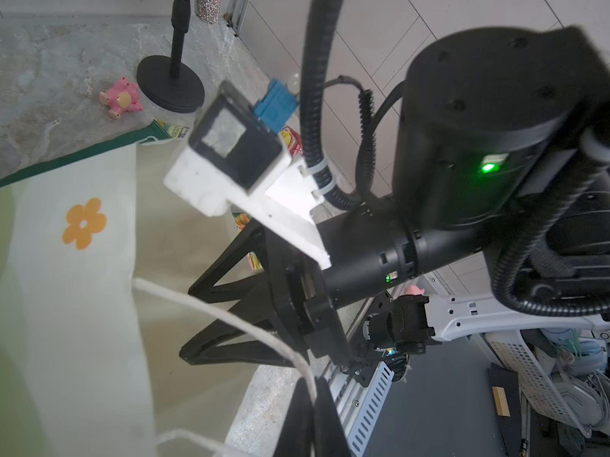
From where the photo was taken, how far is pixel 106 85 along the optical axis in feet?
1.480

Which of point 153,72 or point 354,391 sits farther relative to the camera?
point 153,72

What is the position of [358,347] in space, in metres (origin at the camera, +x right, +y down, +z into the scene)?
(0.103, 0.214, 0.474)

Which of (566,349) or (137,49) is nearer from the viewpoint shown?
(137,49)

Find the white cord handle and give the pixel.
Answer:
(214, 312)

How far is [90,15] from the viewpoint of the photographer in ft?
1.630

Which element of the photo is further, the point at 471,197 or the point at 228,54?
the point at 228,54

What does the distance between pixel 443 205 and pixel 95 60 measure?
0.600m

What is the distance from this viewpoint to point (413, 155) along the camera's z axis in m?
0.113

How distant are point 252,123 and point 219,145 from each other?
14 mm

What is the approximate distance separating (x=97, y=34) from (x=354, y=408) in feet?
2.537

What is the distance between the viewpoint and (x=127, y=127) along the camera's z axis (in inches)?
17.23

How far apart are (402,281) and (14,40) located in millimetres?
627

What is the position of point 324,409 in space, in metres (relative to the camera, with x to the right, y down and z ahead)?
(0.006, 0.049, 0.071)

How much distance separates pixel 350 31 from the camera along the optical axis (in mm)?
584

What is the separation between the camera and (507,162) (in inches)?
3.84

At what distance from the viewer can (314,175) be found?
122 millimetres

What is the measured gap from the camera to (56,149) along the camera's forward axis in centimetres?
37.2
